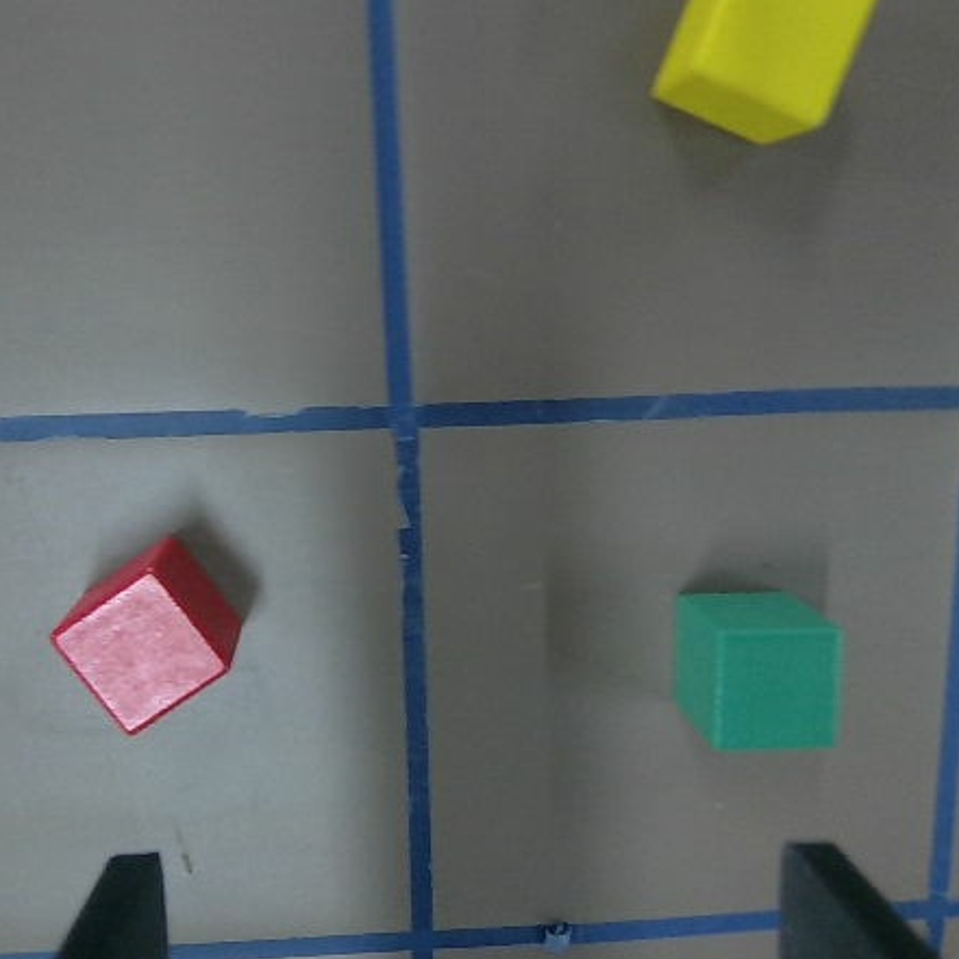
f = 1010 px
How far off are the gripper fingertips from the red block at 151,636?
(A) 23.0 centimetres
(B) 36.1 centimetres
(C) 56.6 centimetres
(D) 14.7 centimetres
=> A
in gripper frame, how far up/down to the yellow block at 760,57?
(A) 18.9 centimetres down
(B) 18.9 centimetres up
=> B
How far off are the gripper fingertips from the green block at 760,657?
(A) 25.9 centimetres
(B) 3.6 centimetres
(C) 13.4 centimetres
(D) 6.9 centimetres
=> A
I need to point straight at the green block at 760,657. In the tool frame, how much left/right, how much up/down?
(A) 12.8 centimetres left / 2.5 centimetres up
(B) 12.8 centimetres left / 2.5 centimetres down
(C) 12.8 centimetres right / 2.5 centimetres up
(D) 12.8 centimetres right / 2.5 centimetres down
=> D
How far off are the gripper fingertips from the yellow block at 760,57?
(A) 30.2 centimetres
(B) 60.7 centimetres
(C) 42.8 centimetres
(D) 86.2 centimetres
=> A
